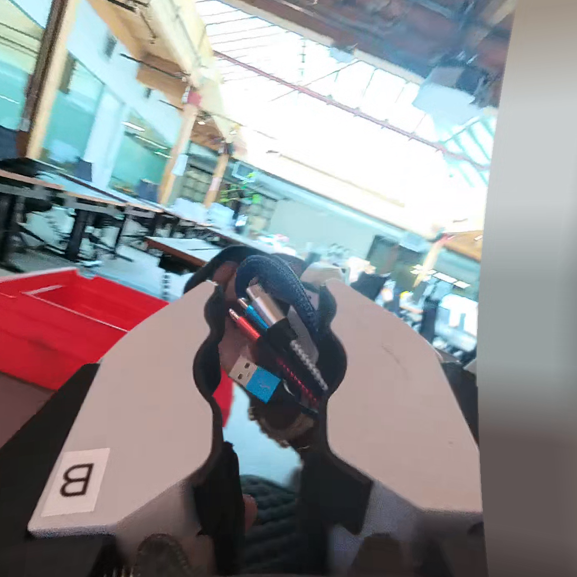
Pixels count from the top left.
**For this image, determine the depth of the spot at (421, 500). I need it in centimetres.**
Estimated at 6.3 cm.

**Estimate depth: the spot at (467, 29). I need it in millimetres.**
Around 3958 mm.

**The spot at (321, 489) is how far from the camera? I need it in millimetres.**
Around 75 mm.

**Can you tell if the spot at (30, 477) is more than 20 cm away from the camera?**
No.

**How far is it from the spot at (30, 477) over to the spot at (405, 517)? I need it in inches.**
Best guess: 2.3 in.

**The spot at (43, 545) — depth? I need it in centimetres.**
Maybe 5.6 cm.

